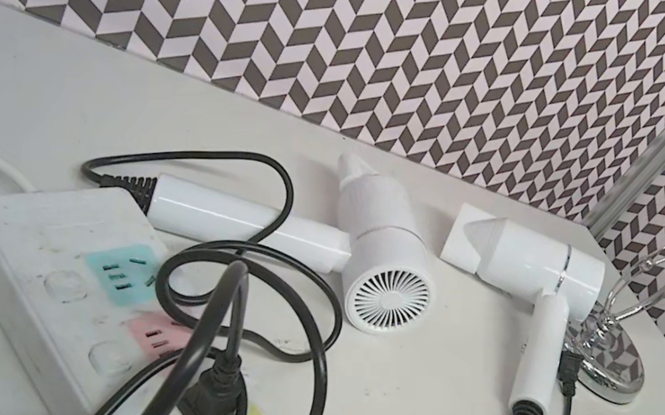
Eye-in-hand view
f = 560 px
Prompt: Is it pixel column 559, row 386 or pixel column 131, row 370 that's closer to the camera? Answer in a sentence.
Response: Between pixel column 559, row 386 and pixel column 131, row 370, the lens is nearest to pixel column 131, row 370.

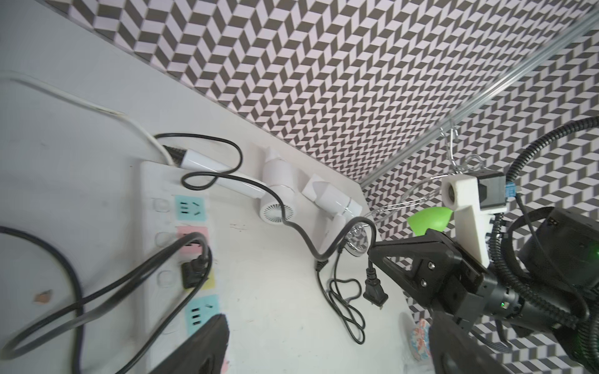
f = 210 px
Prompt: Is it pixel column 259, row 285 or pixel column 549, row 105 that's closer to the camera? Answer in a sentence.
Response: Between pixel column 259, row 285 and pixel column 549, row 105, the lens is nearest to pixel column 259, row 285.

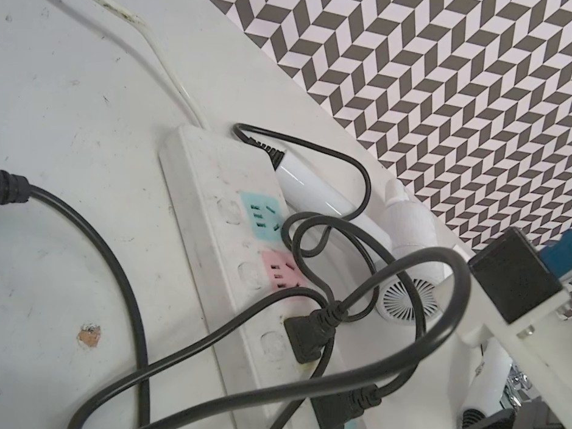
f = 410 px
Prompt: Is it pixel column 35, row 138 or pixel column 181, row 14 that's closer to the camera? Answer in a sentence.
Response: Between pixel column 35, row 138 and pixel column 181, row 14, the lens is nearest to pixel column 35, row 138.

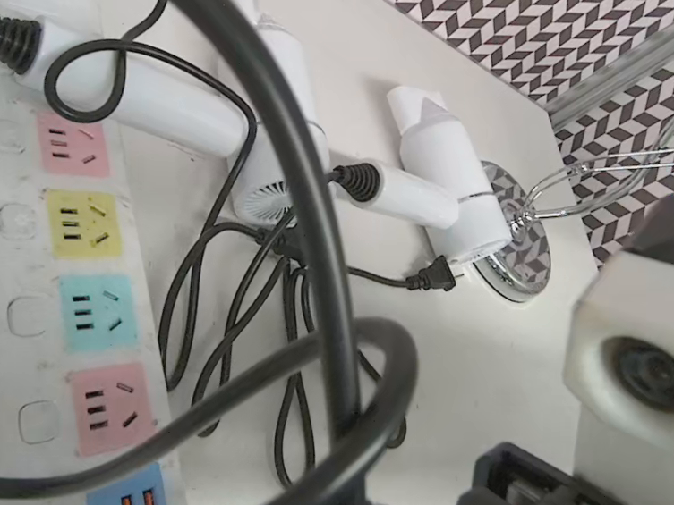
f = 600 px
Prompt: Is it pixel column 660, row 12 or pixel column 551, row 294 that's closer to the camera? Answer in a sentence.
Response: Between pixel column 660, row 12 and pixel column 551, row 294, the lens is nearest to pixel column 551, row 294.

